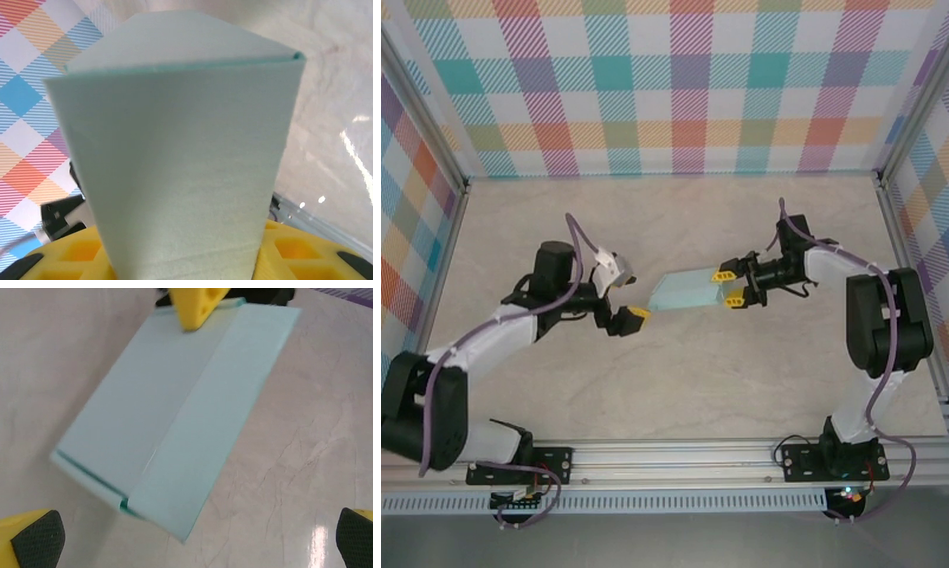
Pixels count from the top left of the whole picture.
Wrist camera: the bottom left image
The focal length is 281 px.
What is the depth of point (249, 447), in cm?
30.6
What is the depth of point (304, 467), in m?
0.301
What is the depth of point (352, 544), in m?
0.085
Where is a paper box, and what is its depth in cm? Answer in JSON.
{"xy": [175, 411], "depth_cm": 16.8}
